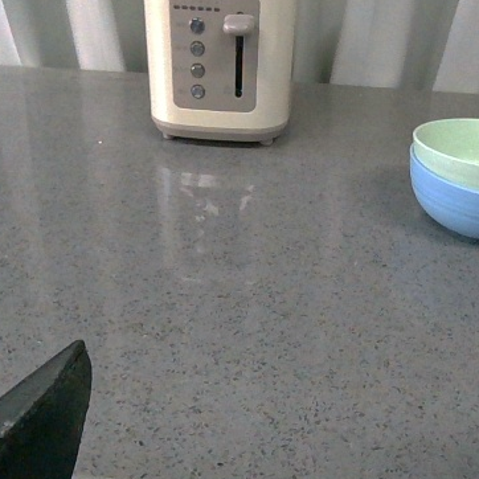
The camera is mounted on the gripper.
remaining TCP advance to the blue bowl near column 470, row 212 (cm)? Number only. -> 26.9
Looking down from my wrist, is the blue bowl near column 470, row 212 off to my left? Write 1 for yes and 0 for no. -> 0
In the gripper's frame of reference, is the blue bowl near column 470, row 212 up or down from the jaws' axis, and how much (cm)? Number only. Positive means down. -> 9.9
